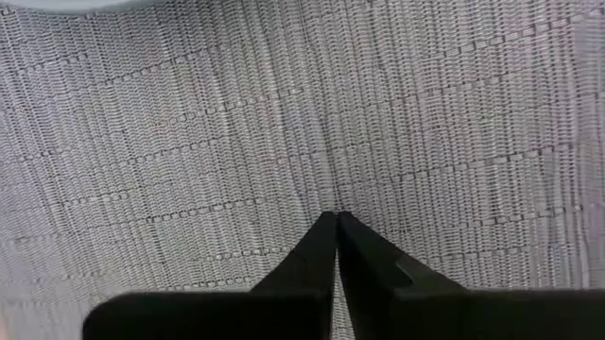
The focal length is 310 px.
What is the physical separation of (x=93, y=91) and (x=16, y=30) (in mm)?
34

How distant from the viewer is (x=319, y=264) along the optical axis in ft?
0.219

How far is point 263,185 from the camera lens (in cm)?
10.7

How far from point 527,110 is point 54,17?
159 millimetres

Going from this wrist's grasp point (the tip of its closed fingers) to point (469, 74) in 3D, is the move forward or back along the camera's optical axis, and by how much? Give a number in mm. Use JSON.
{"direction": "back", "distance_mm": 19}

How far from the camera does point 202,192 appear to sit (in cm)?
11.2

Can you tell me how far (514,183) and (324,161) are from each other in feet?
0.195

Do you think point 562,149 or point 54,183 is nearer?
point 562,149

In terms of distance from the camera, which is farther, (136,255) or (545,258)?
(136,255)

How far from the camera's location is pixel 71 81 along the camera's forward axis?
0.362 feet

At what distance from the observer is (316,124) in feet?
0.328

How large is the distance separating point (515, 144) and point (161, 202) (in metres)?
0.122

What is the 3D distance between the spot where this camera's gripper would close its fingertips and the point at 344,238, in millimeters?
22

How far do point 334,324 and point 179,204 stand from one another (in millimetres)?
73

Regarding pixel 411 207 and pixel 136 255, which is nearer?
pixel 411 207

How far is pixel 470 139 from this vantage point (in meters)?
0.094

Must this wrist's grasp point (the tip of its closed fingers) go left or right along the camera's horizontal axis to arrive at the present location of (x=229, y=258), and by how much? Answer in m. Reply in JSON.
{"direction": "left", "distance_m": 0.039}

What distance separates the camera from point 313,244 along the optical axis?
3.11 inches

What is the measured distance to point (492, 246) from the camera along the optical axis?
99 millimetres

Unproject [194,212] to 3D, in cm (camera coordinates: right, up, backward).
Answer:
(-4.1, -1.6, -11.4)

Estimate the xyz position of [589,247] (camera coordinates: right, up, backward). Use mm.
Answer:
(89, -24, -95)

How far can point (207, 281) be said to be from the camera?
119mm

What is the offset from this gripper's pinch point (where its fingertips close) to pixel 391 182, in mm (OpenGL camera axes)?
(18, 15, 9)

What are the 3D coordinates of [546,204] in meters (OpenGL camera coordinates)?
(0.075, -0.010, -0.094)
